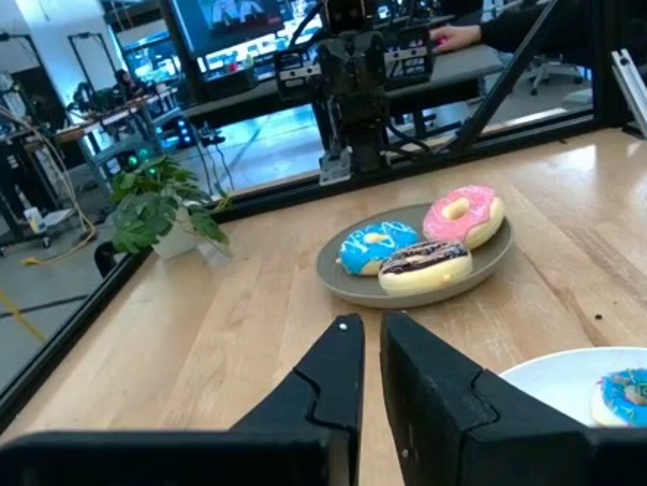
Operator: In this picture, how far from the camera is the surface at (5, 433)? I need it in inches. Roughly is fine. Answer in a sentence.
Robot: I'd estimate 17 inches.
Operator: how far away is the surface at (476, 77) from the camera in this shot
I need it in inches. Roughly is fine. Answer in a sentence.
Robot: Its depth is about 44 inches.
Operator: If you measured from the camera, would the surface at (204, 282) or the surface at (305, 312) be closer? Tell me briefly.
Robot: The surface at (305, 312), it seems.
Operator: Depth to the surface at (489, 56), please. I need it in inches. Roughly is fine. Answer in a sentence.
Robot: Its depth is about 45 inches.
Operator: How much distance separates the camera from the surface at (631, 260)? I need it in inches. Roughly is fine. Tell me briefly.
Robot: 16 inches, roughly.
